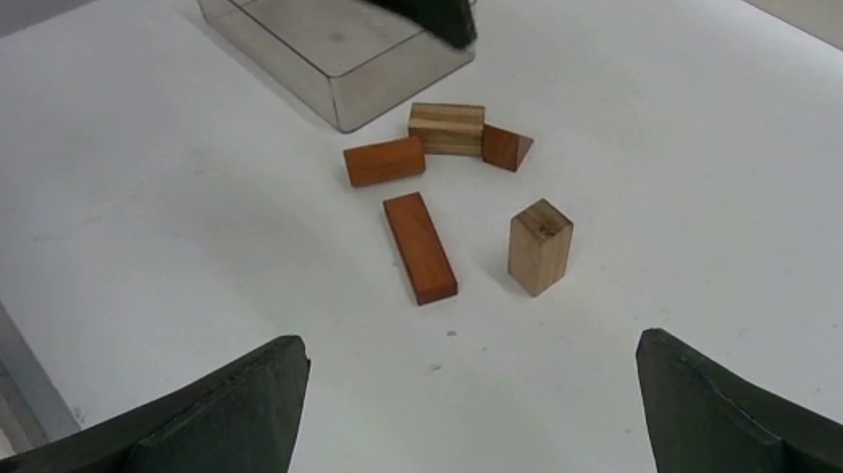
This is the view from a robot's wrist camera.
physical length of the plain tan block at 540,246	7 cm
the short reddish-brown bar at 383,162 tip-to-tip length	6 cm
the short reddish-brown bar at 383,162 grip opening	3 cm
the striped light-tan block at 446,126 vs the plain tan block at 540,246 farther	the striped light-tan block
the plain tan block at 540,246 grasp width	4 cm
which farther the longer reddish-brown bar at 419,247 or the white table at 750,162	the white table
